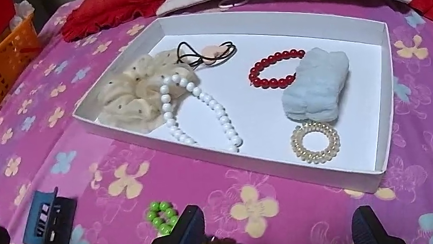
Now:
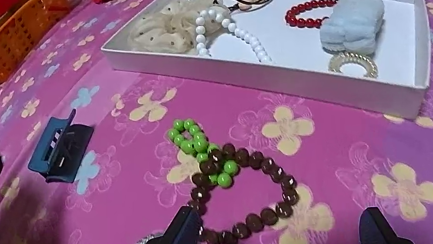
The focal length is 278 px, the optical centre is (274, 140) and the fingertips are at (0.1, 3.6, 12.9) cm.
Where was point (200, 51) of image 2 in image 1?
[167, 121]
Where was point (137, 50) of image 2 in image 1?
[107, 120]
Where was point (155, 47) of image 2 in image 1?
[124, 115]
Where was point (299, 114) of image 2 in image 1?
[264, 194]
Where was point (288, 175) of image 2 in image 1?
out of view
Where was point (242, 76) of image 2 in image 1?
[209, 157]
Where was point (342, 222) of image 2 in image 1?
out of view
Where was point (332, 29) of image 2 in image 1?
[294, 100]
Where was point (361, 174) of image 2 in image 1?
out of view
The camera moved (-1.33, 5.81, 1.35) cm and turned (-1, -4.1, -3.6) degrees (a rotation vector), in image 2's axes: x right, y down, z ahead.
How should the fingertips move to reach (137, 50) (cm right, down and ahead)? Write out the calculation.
In image 1: (107, 120)
Lens distortion: too large to triangulate
Estimated depth ~ 26.5 cm
Right of the camera ~ -14.9 cm
Down from the camera ~ -9.8 cm
From the fingertips = (right, down, depth) - fingertips = (-14.9, -9.8, 26.5) - (0.1, 3.6, 12.9) = (-15.0, -13.4, 13.6) cm
Between the fingers? no
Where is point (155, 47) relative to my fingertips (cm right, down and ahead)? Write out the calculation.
In image 1: (124, 115)
Lens distortion: too large to triangulate
Estimated depth ~ 26.3 cm
Right of the camera ~ -12.5 cm
Down from the camera ~ -9.9 cm
From the fingertips = (right, down, depth) - fingertips = (-12.5, -9.9, 26.3) - (0.1, 3.6, 12.9) = (-12.6, -13.5, 13.4) cm
Between the fingers? no
